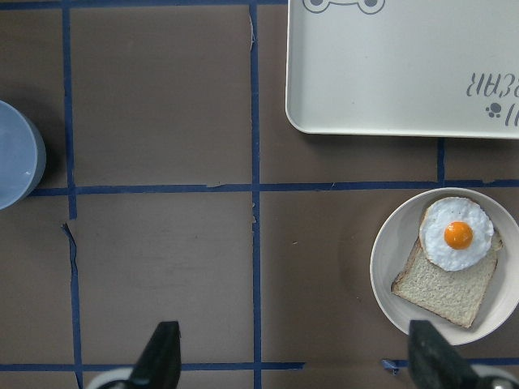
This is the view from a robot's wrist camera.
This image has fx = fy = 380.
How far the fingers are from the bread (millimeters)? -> Estimated at 398 mm.
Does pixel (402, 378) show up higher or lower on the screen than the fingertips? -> In the 2D image, pixel (402, 378) appears lower than the fingertips.
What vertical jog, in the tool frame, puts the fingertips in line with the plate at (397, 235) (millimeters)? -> Move the gripper 29 mm down.
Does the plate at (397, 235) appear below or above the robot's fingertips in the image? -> In the image, the plate at (397, 235) is above the robot's fingertips.
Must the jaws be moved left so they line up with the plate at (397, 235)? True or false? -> false
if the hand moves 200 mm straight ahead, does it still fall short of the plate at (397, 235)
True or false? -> true
